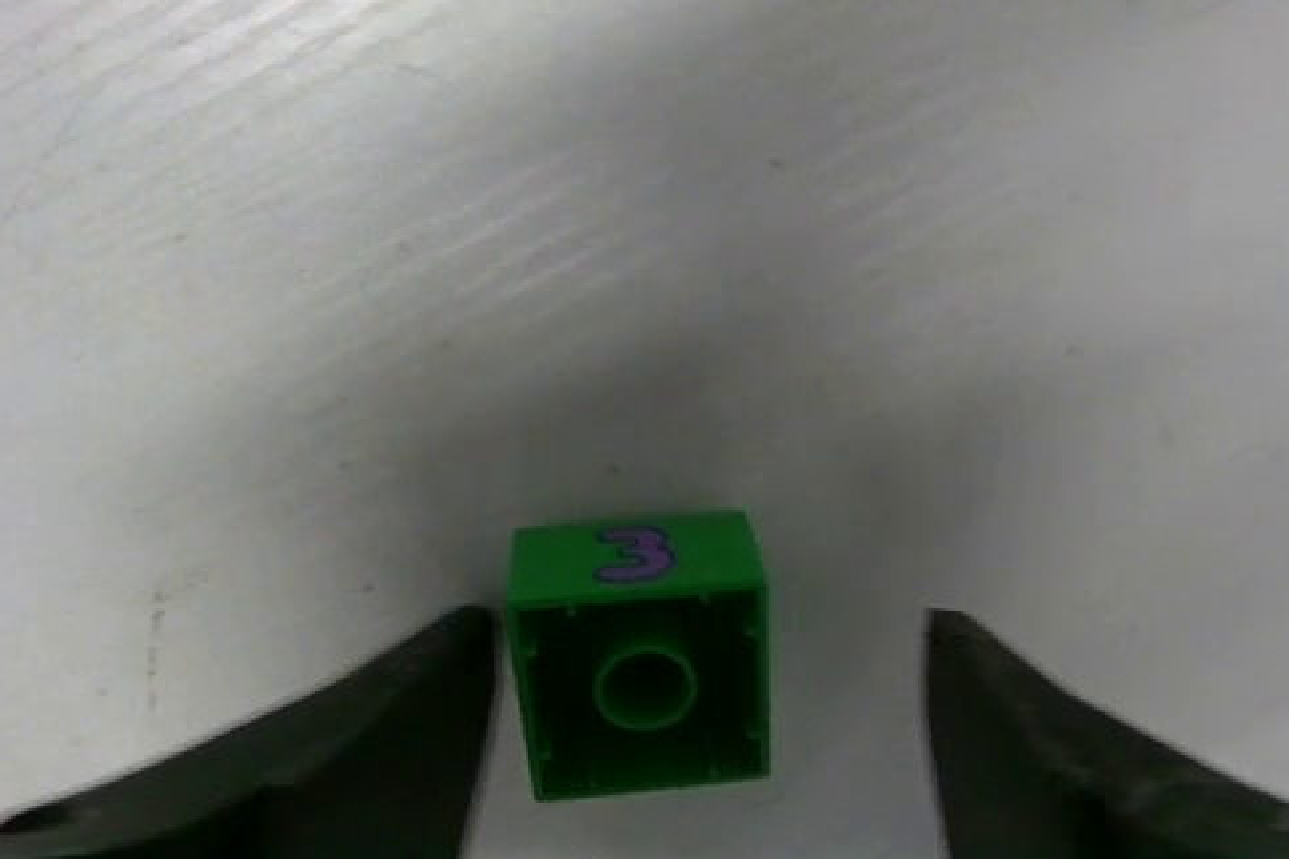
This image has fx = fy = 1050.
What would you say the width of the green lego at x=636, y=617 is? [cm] 3.1
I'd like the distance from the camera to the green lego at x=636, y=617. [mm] 133
